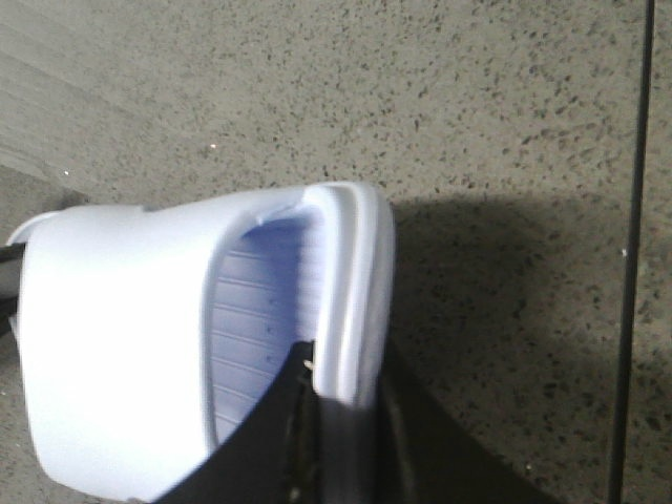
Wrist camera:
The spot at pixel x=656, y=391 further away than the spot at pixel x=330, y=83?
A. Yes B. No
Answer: B.
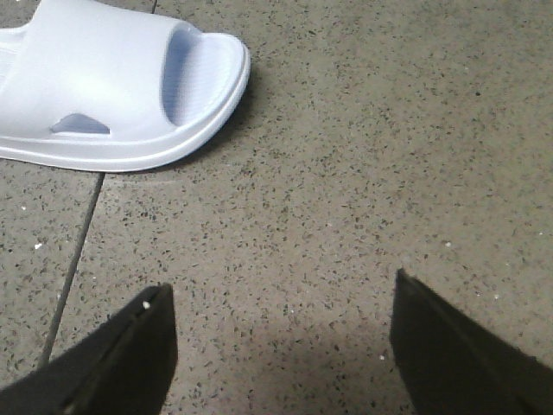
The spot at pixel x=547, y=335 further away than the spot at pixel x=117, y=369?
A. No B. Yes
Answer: B.
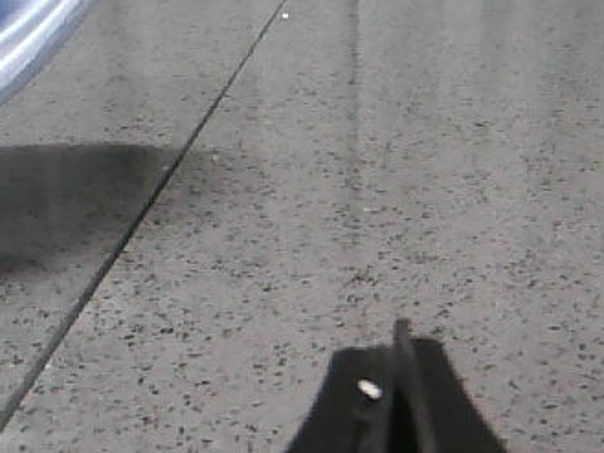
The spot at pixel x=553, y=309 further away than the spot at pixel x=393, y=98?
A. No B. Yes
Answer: A.
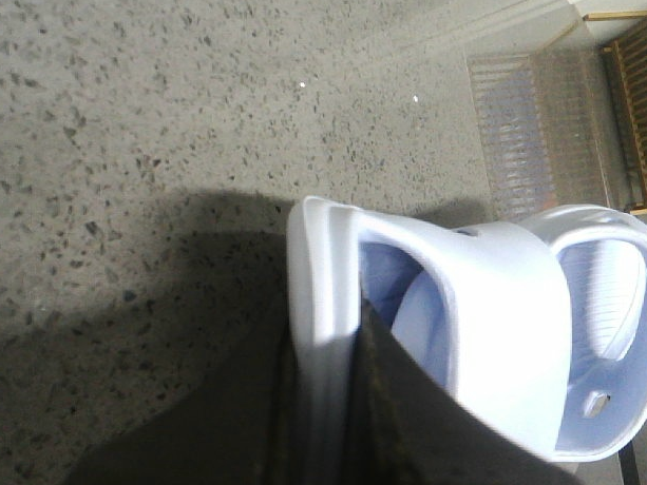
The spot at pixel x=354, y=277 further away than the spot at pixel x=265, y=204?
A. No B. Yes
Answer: A.
